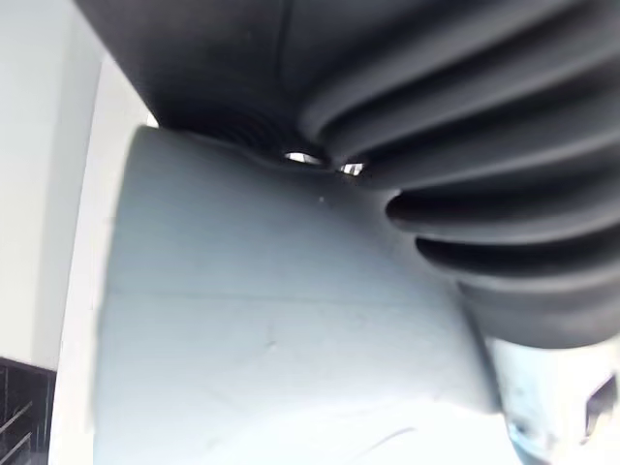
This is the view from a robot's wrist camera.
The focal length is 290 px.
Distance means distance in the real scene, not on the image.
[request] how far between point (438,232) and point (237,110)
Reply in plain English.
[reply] Best guess: 2.4 inches.
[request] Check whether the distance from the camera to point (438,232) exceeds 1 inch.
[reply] Yes.
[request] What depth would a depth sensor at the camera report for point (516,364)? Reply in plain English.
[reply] About 2.4 inches.
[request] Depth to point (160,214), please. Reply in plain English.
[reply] About 2.8 inches.
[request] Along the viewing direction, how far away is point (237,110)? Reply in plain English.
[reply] It's roughly 3.1 inches from the lens.
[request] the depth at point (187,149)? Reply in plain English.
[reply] 2.9 inches or so.
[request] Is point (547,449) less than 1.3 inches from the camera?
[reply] No.
